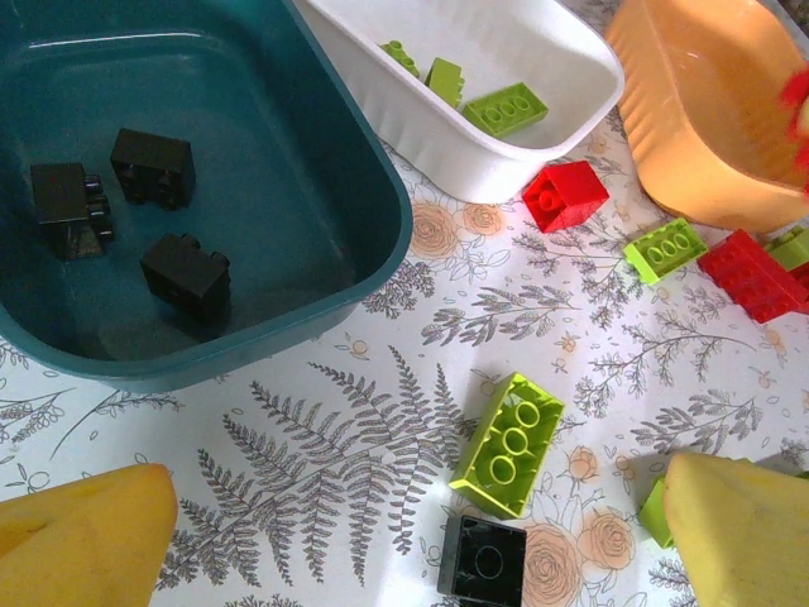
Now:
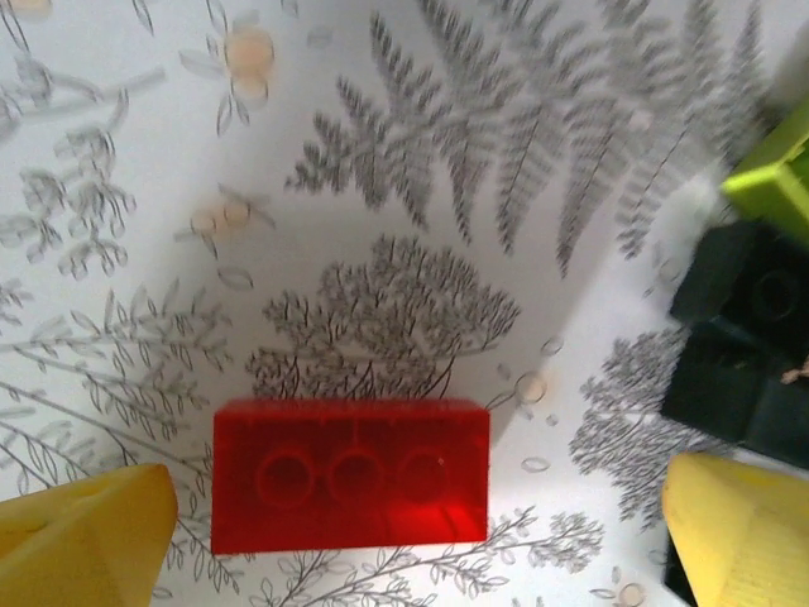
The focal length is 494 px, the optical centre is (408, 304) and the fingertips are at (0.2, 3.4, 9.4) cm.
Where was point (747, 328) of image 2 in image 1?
[474, 594]
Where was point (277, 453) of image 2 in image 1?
out of view
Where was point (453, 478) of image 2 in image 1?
out of view
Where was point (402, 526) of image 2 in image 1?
out of view
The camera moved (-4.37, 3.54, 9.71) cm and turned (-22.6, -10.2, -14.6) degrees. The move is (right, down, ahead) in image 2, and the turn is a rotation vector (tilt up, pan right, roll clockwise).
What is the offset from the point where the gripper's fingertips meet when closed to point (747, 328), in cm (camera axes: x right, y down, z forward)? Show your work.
Match in image 1: (474, 594)
Lens distortion: small
With the camera's turn undone = (474, 594) rotated by (22.6, 10.2, 14.6) degrees = (506, 394)
Parallax in x = 506 - 747 = -241 px
Pixels from centre = 506 - 408 = 98 px
Depth = (focal length * move right - pixels from centre * move ahead) / parallax = (494 * (-4.37) - 98 * 9.71) / (-241) = (-2158.78 - 951.58) / (-241) = -3110.36 / (-241) = 12.9 cm
Right of the camera = (x - centre x) * depth / focal length = (747 - 408) * 12.9 / 494 = 8.9 cm
Down from the camera = (y - centre y) * depth / focal length = (328 - 304) * 12.9 / 494 = 0.6 cm
From the fingertips = (right, down, depth) - fingertips = (8.9, 0.6, 12.9) - (0.2, 3.4, 9.4) = (8.7, -2.8, 3.5) cm
Is that point where the fingertips would close? no
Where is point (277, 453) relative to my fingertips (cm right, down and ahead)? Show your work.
Match in image 1: out of view, so can't triangulate
Depth by eye ~ 10.9 cm
Right of the camera = (x - centre x) * depth / focal length = (277 - 408) * 10.9 / 494 = -2.9 cm
Down from the camera = (y - centre y) * depth / focal length = (453 - 304) * 10.9 / 494 = 3.3 cm
From the fingertips = (right, down, depth) - fingertips = (-2.9, 3.3, 10.9) - (0.2, 3.4, 9.4) = (-3.1, -0.1, 1.5) cm
Is that point where the fingertips would close? maybe
